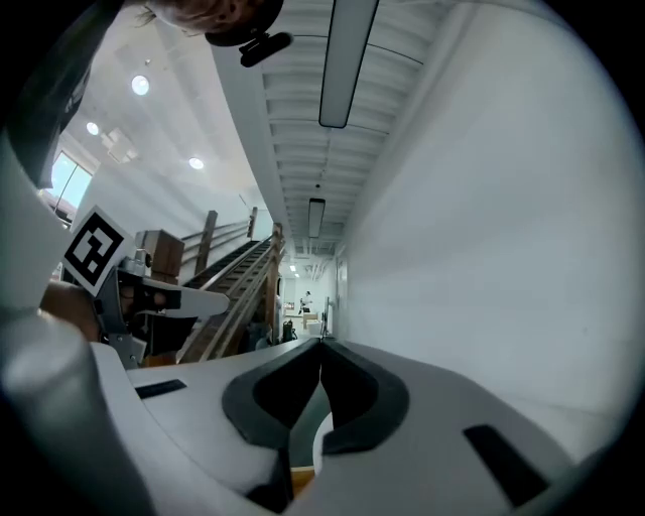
<question>How far apart are point x=291, y=302 and point x=300, y=146 in real space, point to point?</question>
<answer>Approximately 412 cm</answer>
<question>In three-dimensional space, how far apart are point x=355, y=234 and point x=265, y=222?</question>
<answer>Approximately 393 cm</answer>
<question>Would point x=265, y=222 be more than 1000 cm from the camera in this shot?</question>
<answer>Nope</answer>
<question>How distant is point x=354, y=226 from point x=296, y=185?</question>
<answer>Approximately 111 cm</answer>
<question>Estimate the camera's range to point x=371, y=160.</question>
<answer>Approximately 158 cm</answer>
<question>How far into the scene is point x=300, y=146, counting from the camera?</question>
<answer>Approximately 144 cm</answer>
<question>Camera-wise, point x=354, y=226 or point x=296, y=185, which is closer?</question>
<answer>Point x=296, y=185</answer>
<question>Point x=355, y=234 is how far from the camera?</question>
<answer>Approximately 240 cm</answer>
